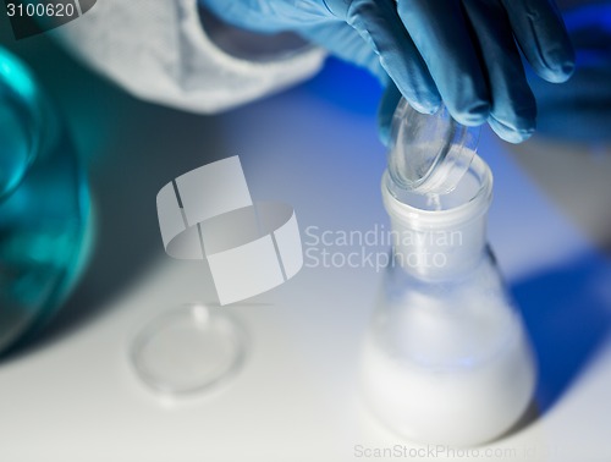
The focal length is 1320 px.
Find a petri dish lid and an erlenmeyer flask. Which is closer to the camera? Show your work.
Petri dish lid: pixel (188, 350), depth ≈ 64.6 cm
Erlenmeyer flask: pixel (445, 319), depth ≈ 55.4 cm
Compare the depths: 55.4 < 64.6
Answer: erlenmeyer flask
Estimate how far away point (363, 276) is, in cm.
66.0
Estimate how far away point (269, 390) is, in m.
0.618
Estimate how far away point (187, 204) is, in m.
0.670
